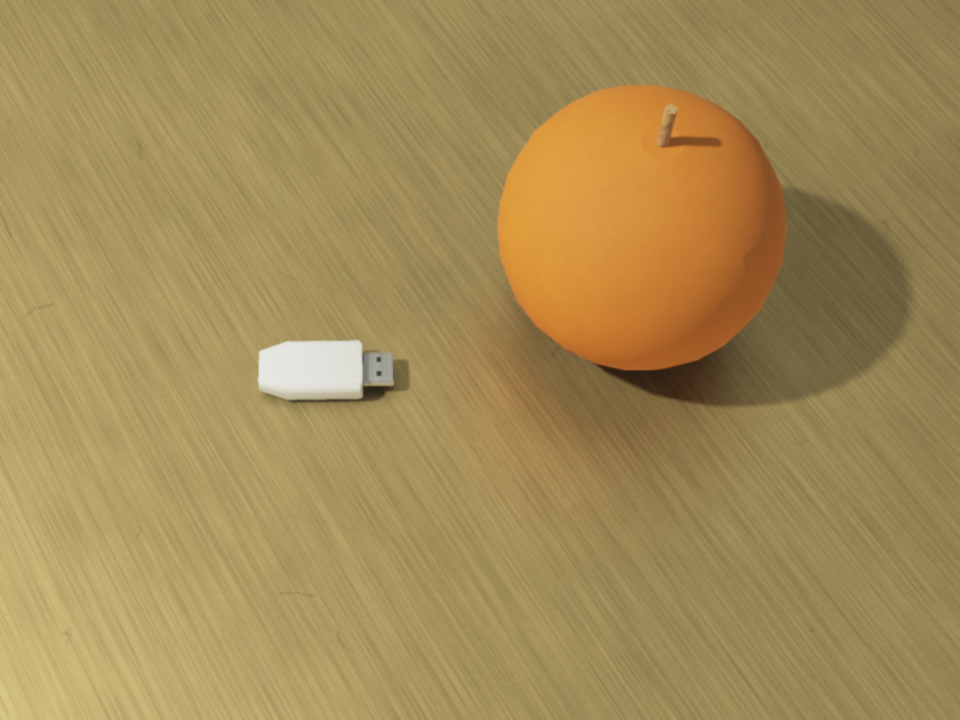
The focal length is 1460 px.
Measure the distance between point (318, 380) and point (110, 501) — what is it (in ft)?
0.17

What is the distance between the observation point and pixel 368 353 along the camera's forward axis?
32.7 centimetres

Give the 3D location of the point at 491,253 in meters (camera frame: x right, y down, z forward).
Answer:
(0.003, -0.025, 0.349)

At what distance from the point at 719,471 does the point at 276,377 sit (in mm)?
99

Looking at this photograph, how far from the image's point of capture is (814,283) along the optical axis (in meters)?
0.35

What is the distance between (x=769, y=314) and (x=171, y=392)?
139 millimetres

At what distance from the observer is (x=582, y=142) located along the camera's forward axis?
298 millimetres

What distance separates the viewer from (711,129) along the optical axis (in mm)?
300

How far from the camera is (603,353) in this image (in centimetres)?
30.8

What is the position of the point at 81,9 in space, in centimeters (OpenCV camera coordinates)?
(-10.4, -9.2, 38.2)

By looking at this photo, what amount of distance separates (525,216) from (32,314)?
0.12 meters

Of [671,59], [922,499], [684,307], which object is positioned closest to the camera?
[684,307]

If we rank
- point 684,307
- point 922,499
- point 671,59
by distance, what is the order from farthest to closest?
point 671,59 → point 922,499 → point 684,307

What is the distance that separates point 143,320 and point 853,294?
167 millimetres

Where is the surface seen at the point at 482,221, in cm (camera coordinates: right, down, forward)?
(0.1, -3.3, 35.4)

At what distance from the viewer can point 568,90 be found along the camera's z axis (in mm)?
378

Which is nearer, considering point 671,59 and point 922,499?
point 922,499

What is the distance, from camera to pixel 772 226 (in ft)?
0.99

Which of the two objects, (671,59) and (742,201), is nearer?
(742,201)

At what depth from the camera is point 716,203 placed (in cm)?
29.2

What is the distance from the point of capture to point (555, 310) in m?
0.30

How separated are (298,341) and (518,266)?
5.4 cm
